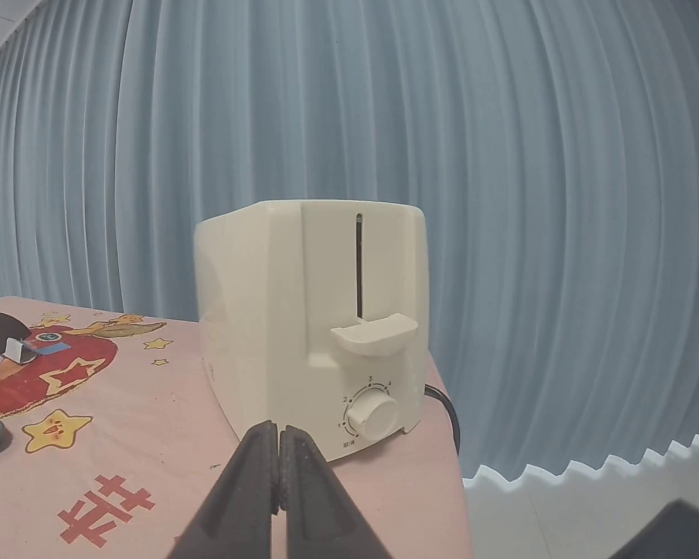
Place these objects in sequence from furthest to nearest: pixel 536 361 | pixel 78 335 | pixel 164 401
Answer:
1. pixel 536 361
2. pixel 78 335
3. pixel 164 401

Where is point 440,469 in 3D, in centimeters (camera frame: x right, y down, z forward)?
(6.3, 11.9, 16.6)

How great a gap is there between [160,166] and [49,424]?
102.0 cm

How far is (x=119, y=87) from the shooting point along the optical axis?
841 millimetres

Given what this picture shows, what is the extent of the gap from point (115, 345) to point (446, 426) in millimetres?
409

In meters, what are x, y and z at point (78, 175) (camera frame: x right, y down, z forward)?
(-1.251, -0.514, 0.939)

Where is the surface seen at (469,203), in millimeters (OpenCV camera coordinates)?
(331, -205, 776)

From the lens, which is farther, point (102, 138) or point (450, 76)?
point (102, 138)

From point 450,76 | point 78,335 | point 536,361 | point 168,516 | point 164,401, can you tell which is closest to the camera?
point 168,516

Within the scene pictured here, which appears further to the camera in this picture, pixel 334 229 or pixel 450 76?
pixel 450 76

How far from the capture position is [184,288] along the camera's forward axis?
97.7 centimetres

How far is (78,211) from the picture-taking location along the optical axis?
38.16 inches

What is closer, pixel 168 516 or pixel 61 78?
pixel 168 516

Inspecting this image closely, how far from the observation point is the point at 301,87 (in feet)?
2.464

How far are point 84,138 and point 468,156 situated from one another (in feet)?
5.136

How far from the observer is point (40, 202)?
1009 mm

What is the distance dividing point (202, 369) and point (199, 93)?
96.8 centimetres

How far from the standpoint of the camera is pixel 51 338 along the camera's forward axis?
29.7 centimetres

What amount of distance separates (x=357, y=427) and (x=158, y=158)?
44.53 inches

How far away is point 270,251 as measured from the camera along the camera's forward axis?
12.8 centimetres

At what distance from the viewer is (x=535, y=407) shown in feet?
2.895

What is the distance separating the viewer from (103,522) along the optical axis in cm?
8.8

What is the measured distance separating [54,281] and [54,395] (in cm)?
162.0
